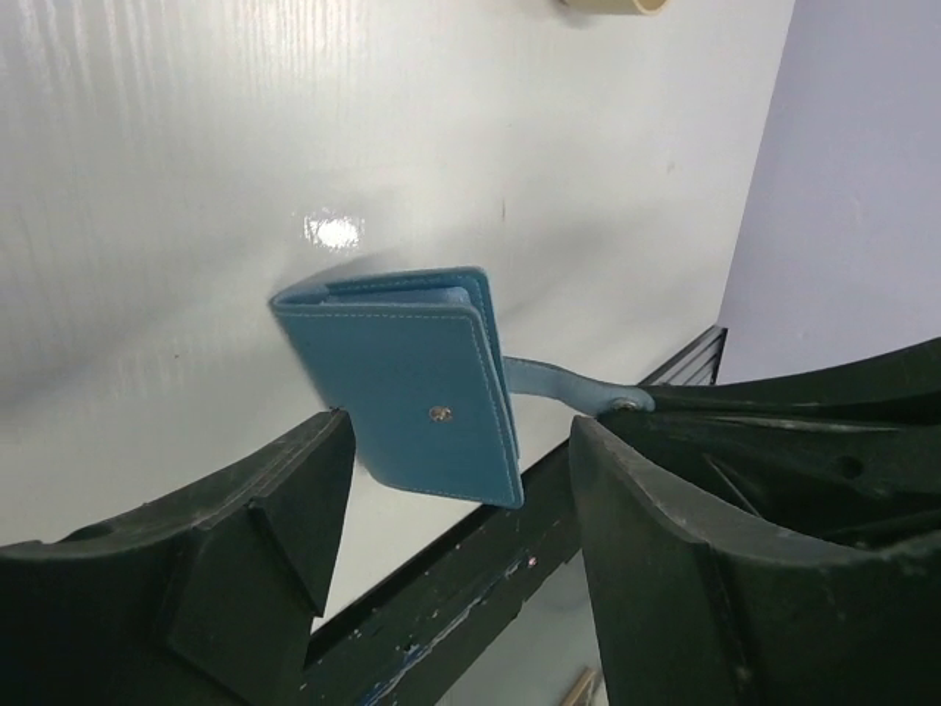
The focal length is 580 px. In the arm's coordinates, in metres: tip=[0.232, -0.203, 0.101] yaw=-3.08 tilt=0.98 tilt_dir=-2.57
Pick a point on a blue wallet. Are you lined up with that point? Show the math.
Blue wallet: pixel (397, 349)
Spot straight below the gripper: (251, 328)
Error right in the picture ≈ 0.025 m
Error up in the picture ≈ -0.004 m
Picture right, in the arm's axes = (cos(yaw), sin(yaw)) = (cos(-3.08), sin(-3.08)) = (-0.998, -0.062)
Picture up, in the arm's axes = (-sin(yaw), cos(yaw)) = (0.062, -0.998)
Move = error right × picture right + error up × picture up = 0.025 × (-0.998, -0.062) + (-0.004) × (0.062, -0.998) = (-0.025, 0.002) m
Goal = tip + move = (0.232, -0.203) + (-0.025, 0.002) = (0.207, -0.201) m
Distance to move = √((-0.025)² + 0.002²) = 0.025 m
Lined up (within 0.02 m)? 0.025 ≥ 0.02, so no
